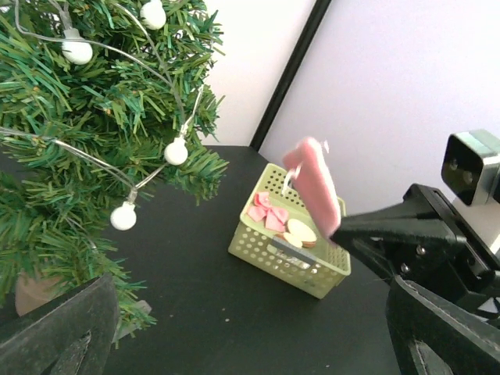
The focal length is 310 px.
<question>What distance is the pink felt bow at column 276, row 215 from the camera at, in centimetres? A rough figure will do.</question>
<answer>71 centimetres</answer>
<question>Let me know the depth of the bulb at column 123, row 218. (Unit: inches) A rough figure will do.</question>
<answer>8 inches</answer>
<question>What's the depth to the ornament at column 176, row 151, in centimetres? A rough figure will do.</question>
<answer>21 centimetres</answer>
